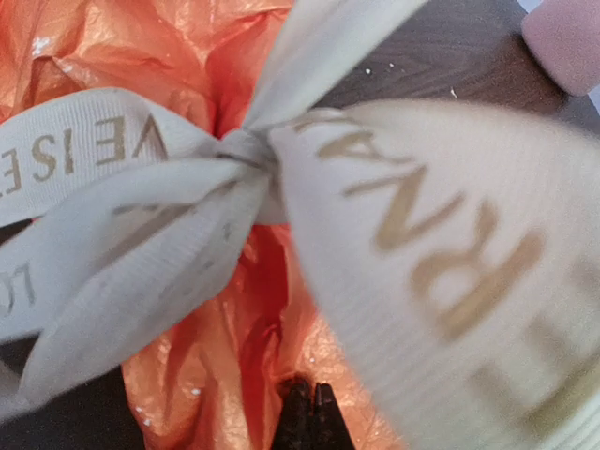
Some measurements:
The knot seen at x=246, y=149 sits 2.6 in from the camera.
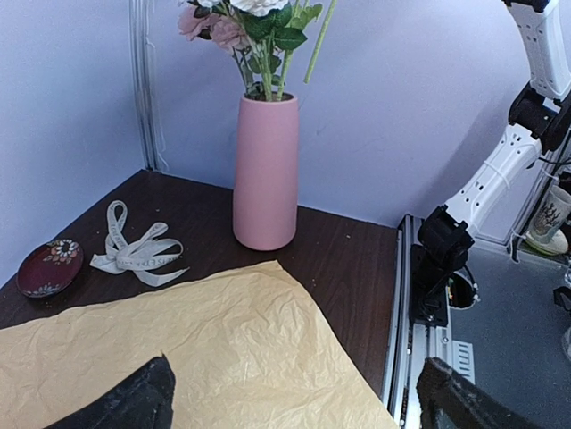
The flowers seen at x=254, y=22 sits 11.4 in from the camera.
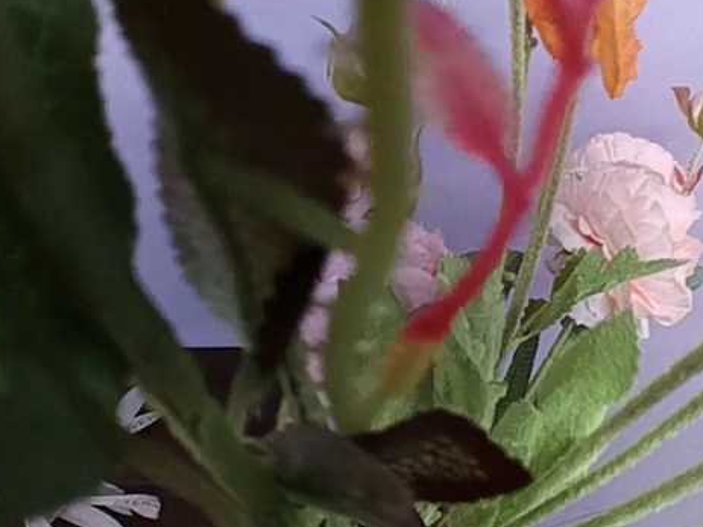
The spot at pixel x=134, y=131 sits 19.3 in from the camera.
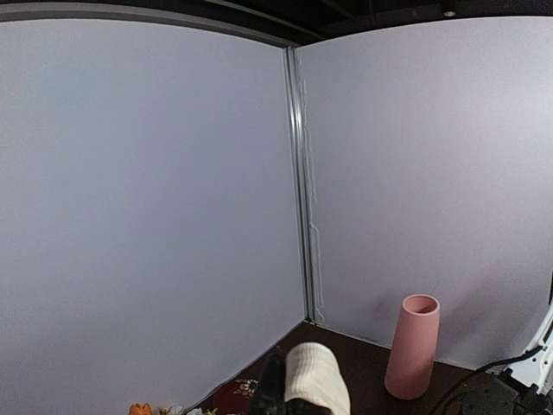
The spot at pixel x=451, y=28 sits 21.0 in from the camera.
